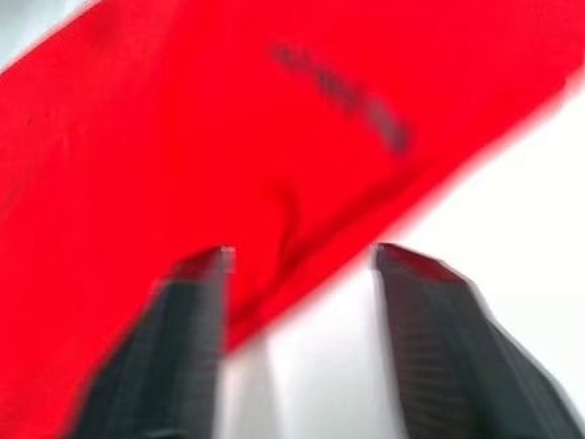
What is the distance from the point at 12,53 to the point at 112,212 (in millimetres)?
146

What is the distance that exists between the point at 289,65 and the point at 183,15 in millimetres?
66

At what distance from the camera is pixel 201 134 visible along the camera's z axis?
0.154 meters

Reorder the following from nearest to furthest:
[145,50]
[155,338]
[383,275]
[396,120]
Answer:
[155,338], [383,275], [396,120], [145,50]

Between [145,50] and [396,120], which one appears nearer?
[396,120]

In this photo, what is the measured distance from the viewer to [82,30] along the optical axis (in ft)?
0.722

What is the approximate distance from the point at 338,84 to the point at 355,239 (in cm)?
4.5

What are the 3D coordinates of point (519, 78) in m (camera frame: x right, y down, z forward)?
(0.056, -0.035, 0.129)

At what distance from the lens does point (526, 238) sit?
119 mm

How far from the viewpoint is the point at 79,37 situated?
0.219 m

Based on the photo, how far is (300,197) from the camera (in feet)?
0.436

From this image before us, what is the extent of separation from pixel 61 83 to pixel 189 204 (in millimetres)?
106

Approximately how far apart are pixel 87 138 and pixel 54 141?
0.017 metres

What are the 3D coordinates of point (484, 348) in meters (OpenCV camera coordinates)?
(0.025, 0.017, 0.067)

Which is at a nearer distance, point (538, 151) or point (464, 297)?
point (464, 297)

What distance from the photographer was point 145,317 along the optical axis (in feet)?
0.232

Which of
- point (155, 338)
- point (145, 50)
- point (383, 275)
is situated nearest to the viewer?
point (155, 338)

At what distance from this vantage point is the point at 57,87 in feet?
0.677

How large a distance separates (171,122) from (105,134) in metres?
0.029

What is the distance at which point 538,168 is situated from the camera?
12.5cm

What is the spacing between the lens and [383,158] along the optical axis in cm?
13.0

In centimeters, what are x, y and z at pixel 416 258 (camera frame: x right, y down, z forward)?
(2.2, 0.7, 9.4)
